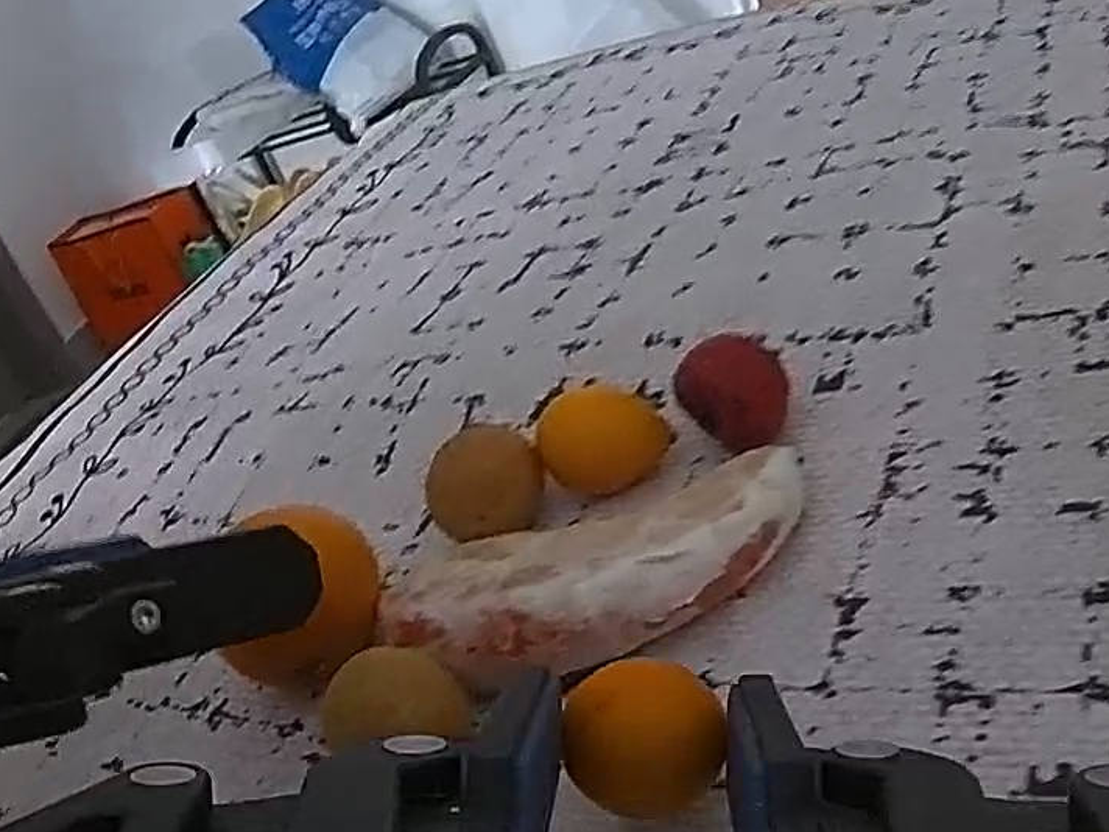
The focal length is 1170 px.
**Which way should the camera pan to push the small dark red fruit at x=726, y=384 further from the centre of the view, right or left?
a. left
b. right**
a.

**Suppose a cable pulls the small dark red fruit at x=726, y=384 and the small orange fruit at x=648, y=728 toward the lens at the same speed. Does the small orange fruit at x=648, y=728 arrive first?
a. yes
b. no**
a.

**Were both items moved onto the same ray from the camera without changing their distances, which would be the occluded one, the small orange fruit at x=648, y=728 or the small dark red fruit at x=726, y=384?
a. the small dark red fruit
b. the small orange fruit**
a.

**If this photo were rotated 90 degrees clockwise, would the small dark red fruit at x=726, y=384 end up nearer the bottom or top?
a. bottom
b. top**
a.

